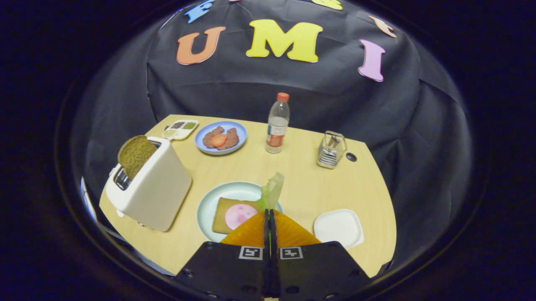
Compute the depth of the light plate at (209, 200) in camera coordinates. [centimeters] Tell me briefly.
The depth of the light plate at (209, 200) is 28.9 centimeters.
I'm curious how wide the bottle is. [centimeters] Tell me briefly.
Measured across, the bottle comes to 6.2 centimeters.
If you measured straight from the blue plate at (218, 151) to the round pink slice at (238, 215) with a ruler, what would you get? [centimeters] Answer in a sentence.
distance from the blue plate at (218, 151) to the round pink slice is roughly 24.8 centimeters
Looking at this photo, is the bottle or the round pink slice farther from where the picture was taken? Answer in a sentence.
Seen from the camera, of the bottle and the round pink slice the further one is the bottle.
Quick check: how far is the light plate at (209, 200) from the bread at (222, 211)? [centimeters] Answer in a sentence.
A straight line from the light plate at (209, 200) to the bread would be 5.6 centimeters long.
